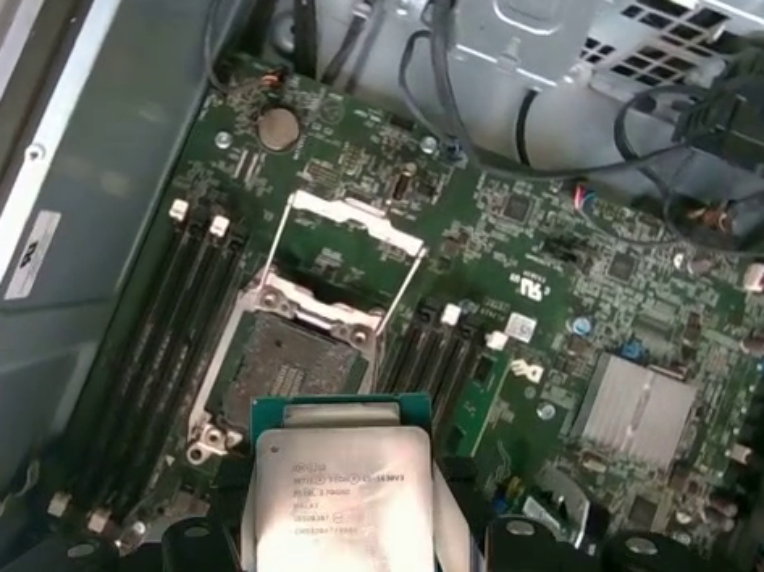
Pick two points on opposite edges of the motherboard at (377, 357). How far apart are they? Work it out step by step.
Real size ≈ 30.1 cm
Edges: (135, 270), (721, 480)
Size in the image = √((721 − 135)² + (480 − 270)²) = 622 px
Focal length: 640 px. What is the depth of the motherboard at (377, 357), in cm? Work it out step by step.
Depth = focal length × real size ÷ size in the image = 640 × 30.1 ÷ 622 = 31.0 cm
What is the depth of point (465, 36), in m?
0.234
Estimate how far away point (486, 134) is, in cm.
32.7
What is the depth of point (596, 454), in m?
0.306
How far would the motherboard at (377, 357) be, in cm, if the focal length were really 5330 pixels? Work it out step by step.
Depth = focal length × real size ÷ size in the image = 5330 × 30.1 ÷ 622 = 257.9 cm
